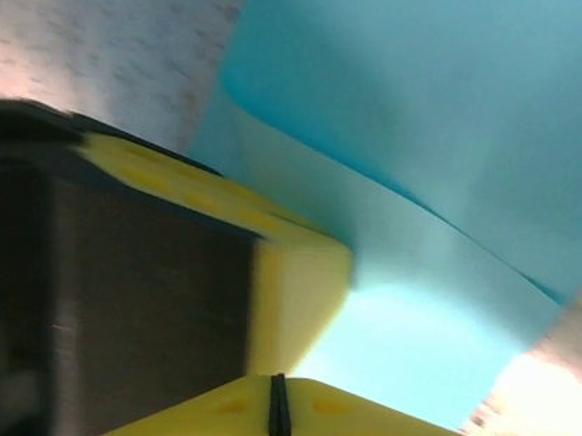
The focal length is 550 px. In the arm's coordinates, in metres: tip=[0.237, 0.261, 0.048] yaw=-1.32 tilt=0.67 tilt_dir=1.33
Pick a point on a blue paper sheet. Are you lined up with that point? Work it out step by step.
Blue paper sheet: at (474, 44)
Going straight down, the gripper lands at: (382, 325)
Gap right in the picture ≈ 0.019 m
Gap up in the picture ≈ 0.061 m
Picture right, in the arm's axes = (cos(yaw), sin(yaw)) = (cos(-1.32), sin(-1.32)) = (0.248, -0.969)
Picture up, in the arm's axes = (-sin(yaw), cos(yaw)) = (0.969, 0.248)
Move = gap right × picture right + gap up × picture up = 0.019 × (0.248, -0.969) + 0.061 × (0.969, 0.248) = (0.064, -0.003) m
New position = tip + move = (0.237, 0.261) + (0.064, -0.003) = (0.301, 0.258) m
Distance to move = √(0.064² + (-0.003)²) = 0.064 m
Lined up (within 0.02 m)? 0.064 ≥ 0.02, so no
